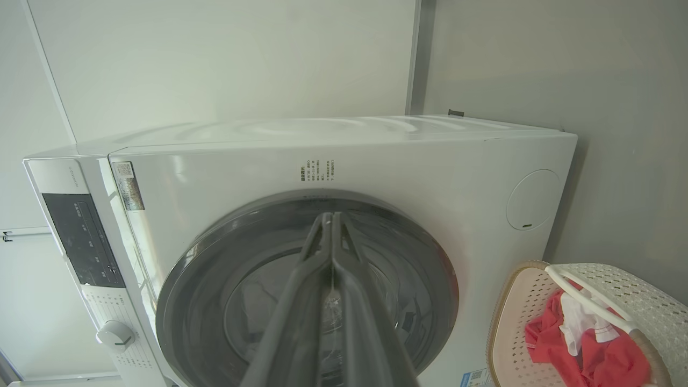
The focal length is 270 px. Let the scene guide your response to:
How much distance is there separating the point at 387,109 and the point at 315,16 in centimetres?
36.5

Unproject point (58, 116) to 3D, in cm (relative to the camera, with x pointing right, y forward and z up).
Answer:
(-92.4, 80.0, 31.2)

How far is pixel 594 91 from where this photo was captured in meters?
0.411

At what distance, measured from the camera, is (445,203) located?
1.396 ft

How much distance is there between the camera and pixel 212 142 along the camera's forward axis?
374 millimetres

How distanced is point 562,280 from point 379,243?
0.247m

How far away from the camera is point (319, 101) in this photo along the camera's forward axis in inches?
35.49

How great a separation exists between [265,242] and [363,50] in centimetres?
75.6

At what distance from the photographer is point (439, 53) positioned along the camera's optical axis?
0.876 m

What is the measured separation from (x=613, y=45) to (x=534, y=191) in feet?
0.790

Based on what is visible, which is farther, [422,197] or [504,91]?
[504,91]

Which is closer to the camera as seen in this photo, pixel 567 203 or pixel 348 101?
pixel 567 203

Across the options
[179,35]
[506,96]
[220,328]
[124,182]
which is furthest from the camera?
[179,35]

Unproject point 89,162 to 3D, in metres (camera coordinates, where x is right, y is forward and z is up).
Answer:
(-0.367, 0.364, 0.074)

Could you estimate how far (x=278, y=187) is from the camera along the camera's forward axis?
379mm

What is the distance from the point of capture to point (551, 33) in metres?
0.477

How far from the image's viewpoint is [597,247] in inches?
16.75

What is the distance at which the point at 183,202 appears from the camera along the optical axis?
367 mm

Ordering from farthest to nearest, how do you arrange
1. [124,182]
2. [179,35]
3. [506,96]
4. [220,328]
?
[179,35] → [506,96] → [220,328] → [124,182]

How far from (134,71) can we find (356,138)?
83.6 cm

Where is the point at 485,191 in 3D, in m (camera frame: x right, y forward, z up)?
(0.227, 0.428, 0.037)

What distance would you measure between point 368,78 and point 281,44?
298 mm

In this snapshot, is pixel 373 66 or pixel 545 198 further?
pixel 373 66
